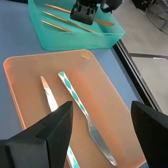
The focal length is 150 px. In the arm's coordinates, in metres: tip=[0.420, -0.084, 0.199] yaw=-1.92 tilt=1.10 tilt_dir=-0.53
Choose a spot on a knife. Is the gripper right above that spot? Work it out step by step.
Knife: at (82, 109)
Spot straight below the gripper: (57, 167)
Offset right in the image ~ 0.037 m
Offset up in the image ~ 0.111 m
Image right, in the arm's axes = (cos(yaw), sin(yaw)) = (cos(-1.92), sin(-1.92)) = (-0.342, -0.940)
Image up, in the arm's axes = (-sin(yaw), cos(yaw)) = (0.940, -0.342)
Move = offset right * image right + offset up * image up = 0.037 * (-0.342, -0.940) + 0.111 * (0.940, -0.342) = (0.092, -0.073) m
New position = tip + move = (0.420, -0.084) + (0.092, -0.073) = (0.512, -0.157) m
Length of the move = sqrt(0.092**2 + (-0.073)**2) = 0.117 m
Lined up (within 0.02 m)? 0.117 >= 0.02, so no
